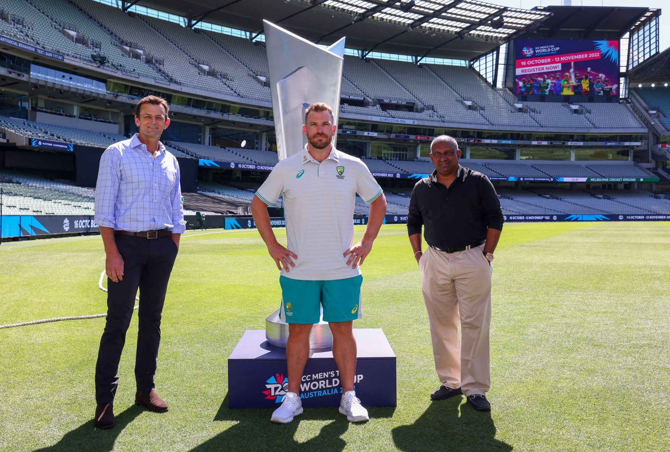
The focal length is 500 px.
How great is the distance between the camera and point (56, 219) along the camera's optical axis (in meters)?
22.0

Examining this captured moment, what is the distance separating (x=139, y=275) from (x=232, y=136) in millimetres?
49138

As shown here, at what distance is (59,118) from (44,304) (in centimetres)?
3559

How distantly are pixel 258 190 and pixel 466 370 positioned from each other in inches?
82.8

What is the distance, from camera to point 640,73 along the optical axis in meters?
66.4

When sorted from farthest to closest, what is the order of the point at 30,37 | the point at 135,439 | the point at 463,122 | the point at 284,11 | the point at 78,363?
the point at 463,122, the point at 284,11, the point at 30,37, the point at 78,363, the point at 135,439

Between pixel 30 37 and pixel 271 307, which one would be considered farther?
pixel 30 37

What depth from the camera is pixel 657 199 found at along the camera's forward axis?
197 ft

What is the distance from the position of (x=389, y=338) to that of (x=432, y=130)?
57.9m

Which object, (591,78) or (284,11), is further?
(591,78)

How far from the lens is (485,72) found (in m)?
67.6

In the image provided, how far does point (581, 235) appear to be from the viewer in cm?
2430

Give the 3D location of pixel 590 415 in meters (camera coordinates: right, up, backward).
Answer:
(1.79, -1.33, -3.50)

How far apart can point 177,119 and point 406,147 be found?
28674 millimetres

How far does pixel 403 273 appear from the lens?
36.5ft

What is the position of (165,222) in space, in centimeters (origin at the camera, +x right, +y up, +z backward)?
(-125, 2, -365)

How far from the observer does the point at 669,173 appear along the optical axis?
209 ft

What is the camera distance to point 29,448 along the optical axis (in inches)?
119

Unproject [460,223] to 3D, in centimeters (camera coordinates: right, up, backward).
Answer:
(97, 2, -382)

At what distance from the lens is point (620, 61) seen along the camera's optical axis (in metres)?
67.2

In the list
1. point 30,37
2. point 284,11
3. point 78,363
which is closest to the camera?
point 78,363

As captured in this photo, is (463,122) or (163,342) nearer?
(163,342)

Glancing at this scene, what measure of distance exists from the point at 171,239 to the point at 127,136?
4046 cm
